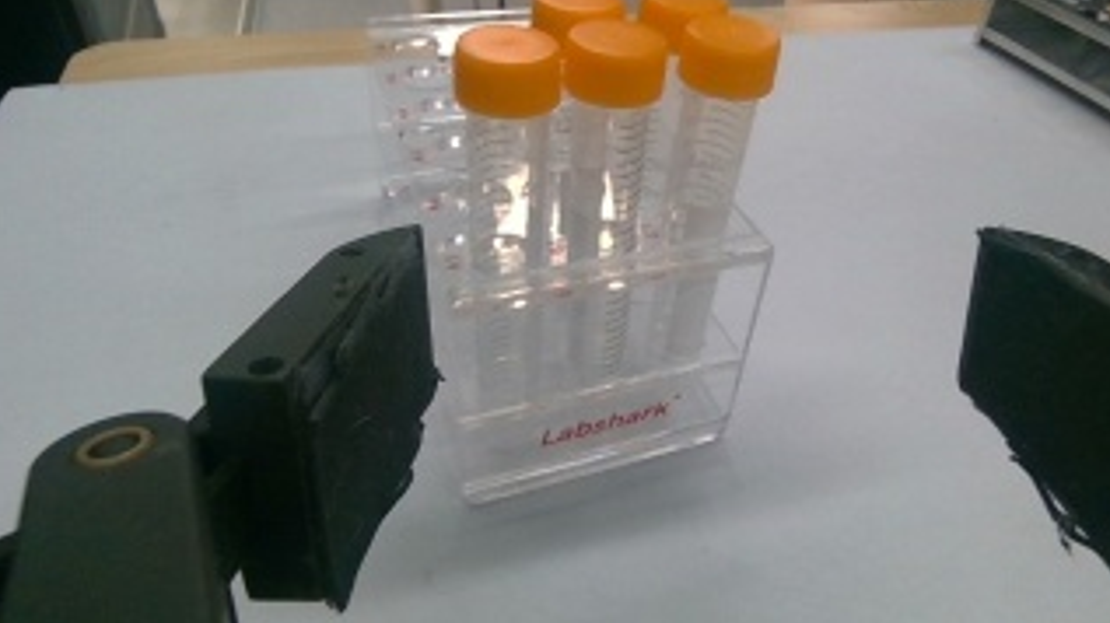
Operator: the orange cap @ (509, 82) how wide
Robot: 0.7 inches
